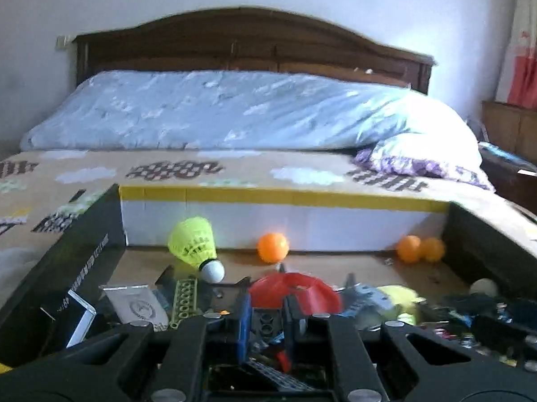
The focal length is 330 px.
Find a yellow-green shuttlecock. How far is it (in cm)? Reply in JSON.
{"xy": [191, 242], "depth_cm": 39.5}
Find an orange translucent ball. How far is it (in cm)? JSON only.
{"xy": [273, 246], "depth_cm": 42.9}
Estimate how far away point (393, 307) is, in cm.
28.0
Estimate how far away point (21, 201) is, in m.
0.609
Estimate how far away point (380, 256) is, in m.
0.479
